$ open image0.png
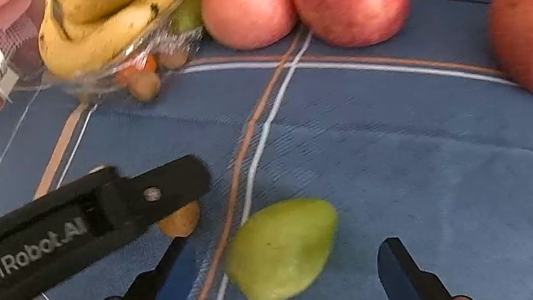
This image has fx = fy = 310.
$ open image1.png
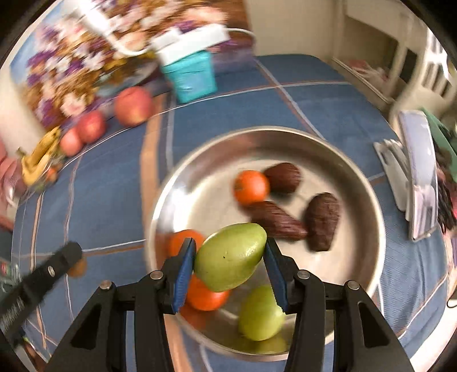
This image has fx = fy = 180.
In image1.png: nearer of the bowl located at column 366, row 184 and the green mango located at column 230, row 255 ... the green mango
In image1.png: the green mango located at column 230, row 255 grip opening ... 4 cm
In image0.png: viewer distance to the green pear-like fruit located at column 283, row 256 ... 12 cm
